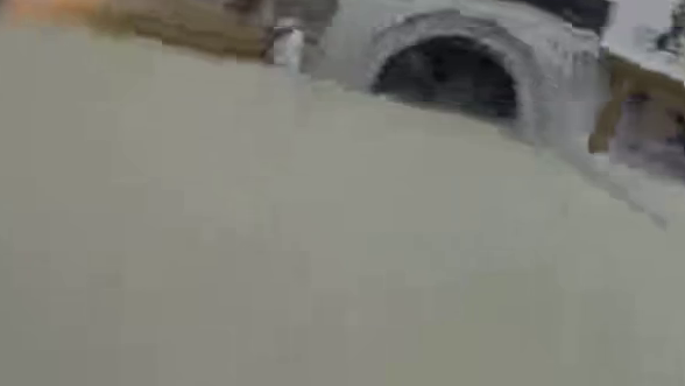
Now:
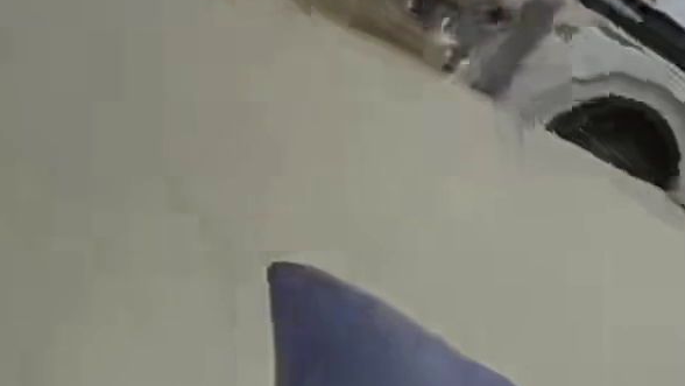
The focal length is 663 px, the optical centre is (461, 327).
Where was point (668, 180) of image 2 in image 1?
[510, 111]
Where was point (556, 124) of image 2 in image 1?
[380, 79]
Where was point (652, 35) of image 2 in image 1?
out of view
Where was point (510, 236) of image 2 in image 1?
[280, 214]
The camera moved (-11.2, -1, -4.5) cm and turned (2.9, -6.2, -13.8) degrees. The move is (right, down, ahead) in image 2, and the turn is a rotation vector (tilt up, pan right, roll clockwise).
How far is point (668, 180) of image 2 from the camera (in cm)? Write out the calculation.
Match in image 1: (510, 111)
Lens distortion: too large to triangulate
Depth by eye ≈ 152.0 cm
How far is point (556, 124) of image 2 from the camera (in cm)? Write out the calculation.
Match in image 1: (380, 79)
Lens distortion: too large to triangulate
Depth by eye ≈ 144.9 cm
